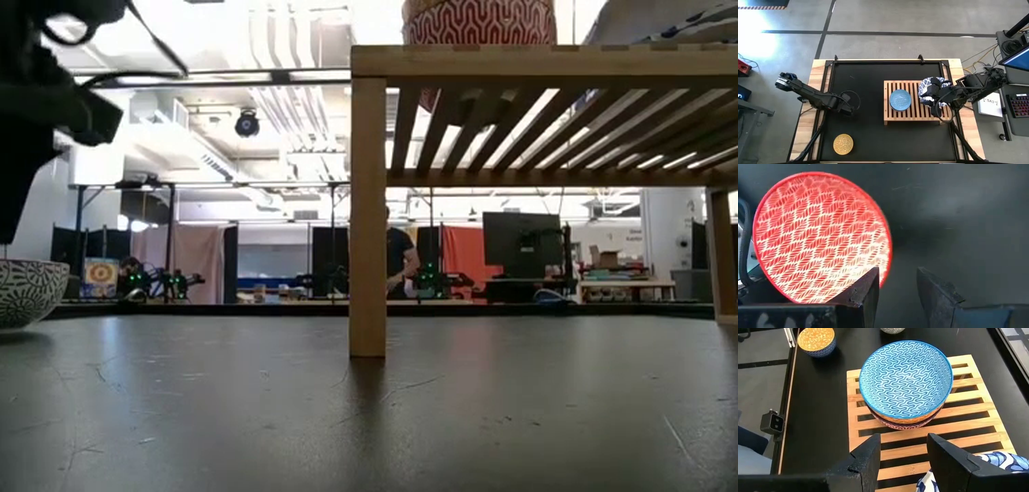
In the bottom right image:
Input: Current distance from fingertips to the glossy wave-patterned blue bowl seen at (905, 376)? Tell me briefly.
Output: About 135 mm.
